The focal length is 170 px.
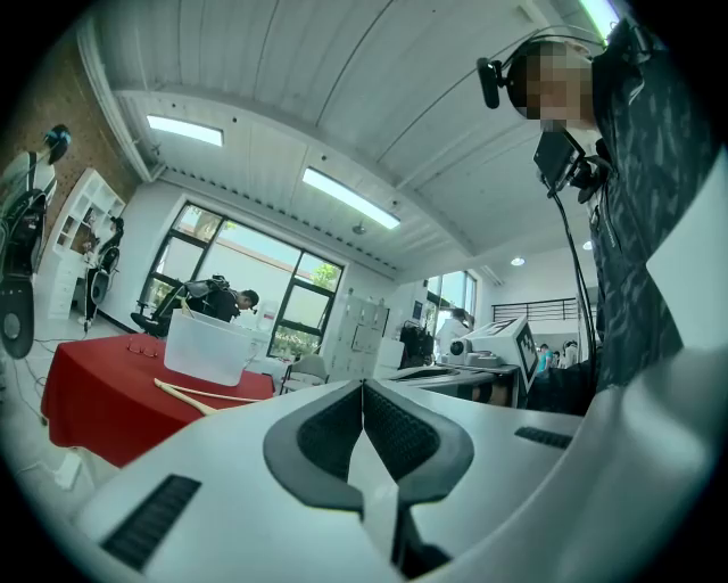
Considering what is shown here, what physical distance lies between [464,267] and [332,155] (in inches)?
101.96

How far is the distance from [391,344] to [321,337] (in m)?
1.516

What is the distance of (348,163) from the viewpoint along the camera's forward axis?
5.058 feet

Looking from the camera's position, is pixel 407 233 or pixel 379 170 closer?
pixel 379 170

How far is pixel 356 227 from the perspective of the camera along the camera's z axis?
2328 mm

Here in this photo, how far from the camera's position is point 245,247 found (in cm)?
297.2

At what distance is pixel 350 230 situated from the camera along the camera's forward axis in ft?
10.167

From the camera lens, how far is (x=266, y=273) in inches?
124.55

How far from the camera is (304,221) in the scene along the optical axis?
10.180ft

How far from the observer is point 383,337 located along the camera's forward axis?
3.364 meters

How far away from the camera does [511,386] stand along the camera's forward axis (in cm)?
12.4

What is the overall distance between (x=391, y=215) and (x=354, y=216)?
3.064 feet

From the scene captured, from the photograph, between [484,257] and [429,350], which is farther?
[429,350]

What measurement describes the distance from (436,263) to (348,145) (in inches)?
96.50

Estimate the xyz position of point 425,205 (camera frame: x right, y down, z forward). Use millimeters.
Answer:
(758, -1091, 1996)

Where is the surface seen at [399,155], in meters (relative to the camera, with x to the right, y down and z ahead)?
(0.353, -1.439, 1.528)

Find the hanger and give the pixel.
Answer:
(200,394)

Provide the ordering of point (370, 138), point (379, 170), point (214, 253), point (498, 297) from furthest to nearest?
1. point (498, 297)
2. point (214, 253)
3. point (379, 170)
4. point (370, 138)
